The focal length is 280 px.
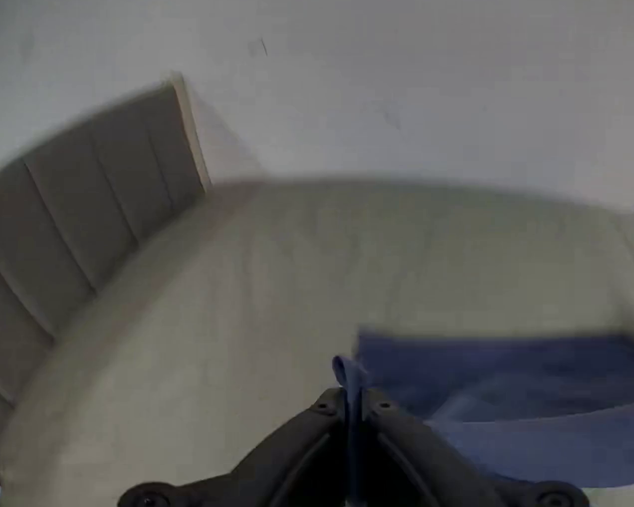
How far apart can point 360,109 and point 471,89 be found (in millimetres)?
277

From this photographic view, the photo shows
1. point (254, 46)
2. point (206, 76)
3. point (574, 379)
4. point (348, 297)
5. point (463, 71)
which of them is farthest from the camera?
point (206, 76)

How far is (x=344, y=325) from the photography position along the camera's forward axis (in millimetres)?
350

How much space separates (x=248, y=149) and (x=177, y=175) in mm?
221

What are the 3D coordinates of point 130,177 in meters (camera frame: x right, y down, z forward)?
(-0.457, -0.190, 0.590)

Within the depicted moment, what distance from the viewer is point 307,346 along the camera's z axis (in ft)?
1.09

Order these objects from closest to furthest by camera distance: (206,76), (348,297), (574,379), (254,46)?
(574,379), (348,297), (254,46), (206,76)

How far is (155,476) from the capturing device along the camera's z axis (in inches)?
8.33

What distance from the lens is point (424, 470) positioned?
5.3 cm

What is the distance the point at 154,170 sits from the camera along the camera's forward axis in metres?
0.66

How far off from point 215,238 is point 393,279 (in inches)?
14.87

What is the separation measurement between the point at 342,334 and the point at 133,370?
30.3cm

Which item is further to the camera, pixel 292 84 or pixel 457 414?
pixel 292 84

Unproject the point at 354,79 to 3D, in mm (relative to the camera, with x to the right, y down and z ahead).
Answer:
(80, -426, 605)

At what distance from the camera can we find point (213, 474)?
21.5 centimetres

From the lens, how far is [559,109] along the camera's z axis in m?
0.46

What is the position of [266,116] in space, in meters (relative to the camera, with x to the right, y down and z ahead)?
(-0.146, -0.379, 0.731)

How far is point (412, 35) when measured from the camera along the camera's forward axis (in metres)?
0.50

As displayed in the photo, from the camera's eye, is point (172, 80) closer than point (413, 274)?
No

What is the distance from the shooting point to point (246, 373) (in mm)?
312

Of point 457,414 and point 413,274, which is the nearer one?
point 457,414

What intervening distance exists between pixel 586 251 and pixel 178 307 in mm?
754

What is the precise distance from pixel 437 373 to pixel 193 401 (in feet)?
0.92
